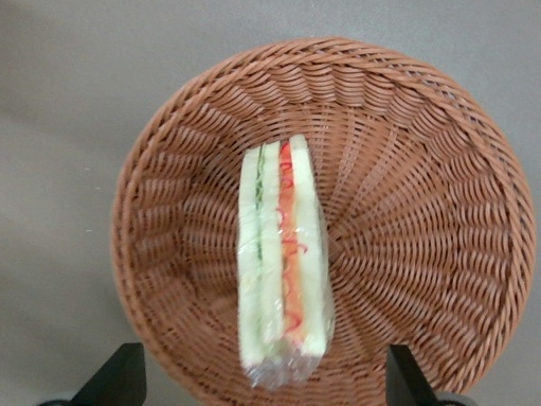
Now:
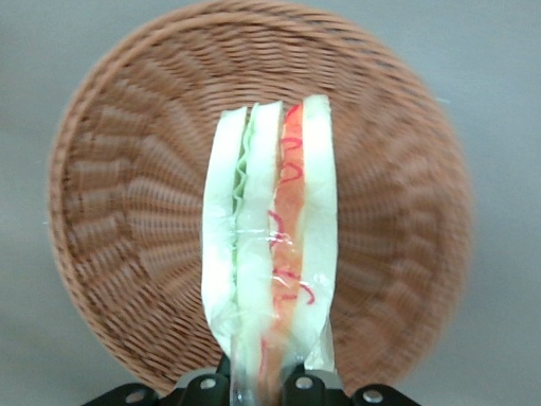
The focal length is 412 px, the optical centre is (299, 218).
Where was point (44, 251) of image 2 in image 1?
[85, 259]
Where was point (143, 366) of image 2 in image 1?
[195, 382]
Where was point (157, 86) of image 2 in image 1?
[235, 110]
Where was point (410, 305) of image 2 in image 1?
[459, 336]
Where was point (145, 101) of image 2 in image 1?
[220, 123]
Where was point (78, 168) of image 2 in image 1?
[147, 185]
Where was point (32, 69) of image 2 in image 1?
[91, 74]
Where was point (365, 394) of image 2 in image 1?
on the gripper
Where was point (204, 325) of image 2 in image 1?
hidden
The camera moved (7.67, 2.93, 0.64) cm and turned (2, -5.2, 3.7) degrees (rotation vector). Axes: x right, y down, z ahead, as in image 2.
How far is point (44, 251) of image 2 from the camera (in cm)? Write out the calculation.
Match in image 1: (85, 259)
Lens distortion: small
Corrected for the turn = (85, 259) rotated by (-2, 5.2, -3.7) degrees = (133, 284)
Shift in x = 133 - 44 = 89 px
Pixels from centre = 133 - 299 = -166 px
Depth = (focal length * move right - pixels from centre * move ahead) / shift = (412 * 7.67 - (-166) * 0.64) / 89 = (3160.04 - (-106.24)) / 89 = 3266.28 / 89 = 36.7 cm
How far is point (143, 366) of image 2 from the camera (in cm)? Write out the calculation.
Match in image 1: (195, 382)
Lens distortion: small
Corrected for the turn = (195, 382) rotated by (-2, 5.2, -3.7) degrees = (244, 401)
Shift in x = 244 - 143 = 101 px
Pixels from centre = 244 - 299 = -55 px
Depth = (focal length * move right - pixels from centre * move ahead) / shift = (412 * 7.67 - (-55) * 0.64) / 101 = (3160.04 - (-35.2)) / 101 = 3195.24 / 101 = 31.6 cm
